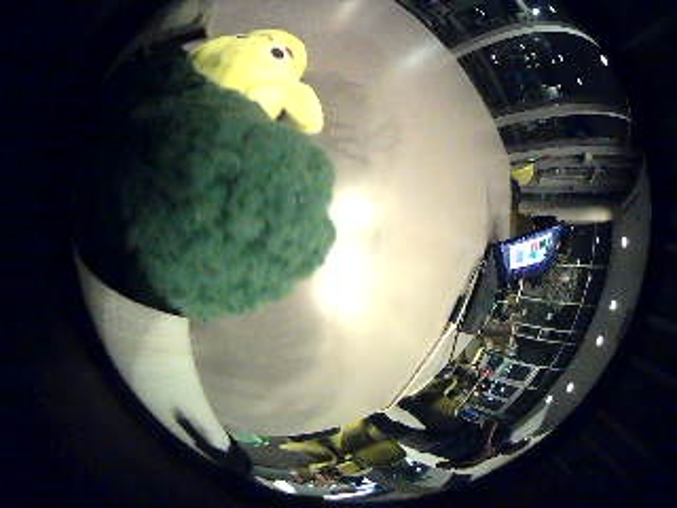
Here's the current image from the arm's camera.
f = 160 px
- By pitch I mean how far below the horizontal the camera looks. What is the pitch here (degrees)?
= 61
